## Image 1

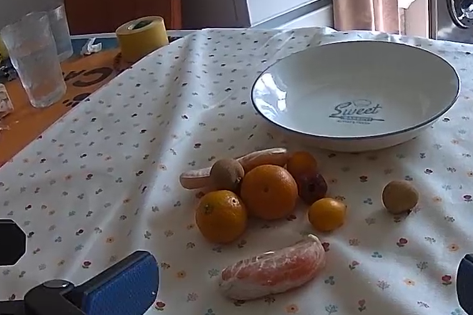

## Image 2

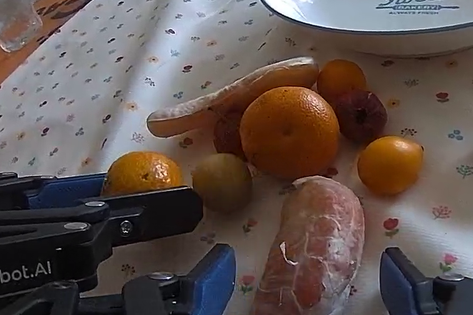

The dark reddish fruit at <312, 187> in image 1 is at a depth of 36.8 centimetres.
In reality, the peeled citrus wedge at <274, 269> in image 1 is 2.9 centimetres wide.
